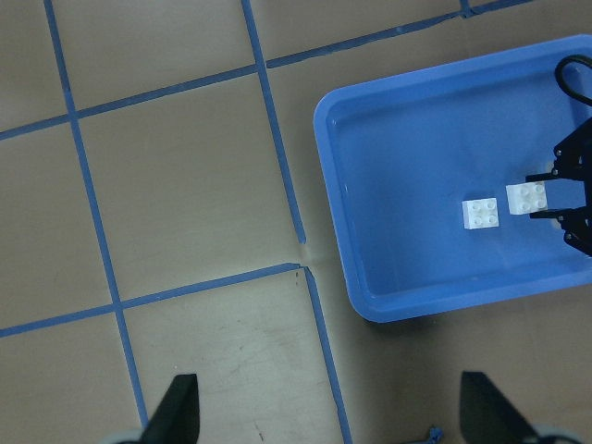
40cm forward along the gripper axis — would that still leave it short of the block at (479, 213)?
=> No.
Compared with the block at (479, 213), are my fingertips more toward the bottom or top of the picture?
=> Bottom.
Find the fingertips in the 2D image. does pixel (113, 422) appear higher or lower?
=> Lower.
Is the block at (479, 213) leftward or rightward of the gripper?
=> Right.
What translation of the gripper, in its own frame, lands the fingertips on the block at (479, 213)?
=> Right by 19.0cm, up by 3.5cm, forward by 32.3cm.
